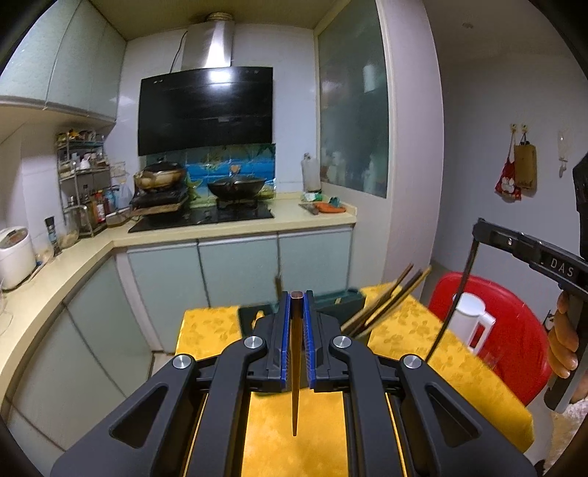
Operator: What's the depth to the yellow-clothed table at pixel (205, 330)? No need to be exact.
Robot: 50 centimetres
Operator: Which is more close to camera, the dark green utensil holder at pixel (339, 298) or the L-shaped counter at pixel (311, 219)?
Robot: the dark green utensil holder
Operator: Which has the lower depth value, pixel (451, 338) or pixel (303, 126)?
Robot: pixel (451, 338)
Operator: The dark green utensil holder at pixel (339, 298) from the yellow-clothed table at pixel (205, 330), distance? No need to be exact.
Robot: 34 centimetres
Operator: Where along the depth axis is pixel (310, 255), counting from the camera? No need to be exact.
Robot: 111 centimetres
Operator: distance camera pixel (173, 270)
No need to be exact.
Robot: 94 centimetres
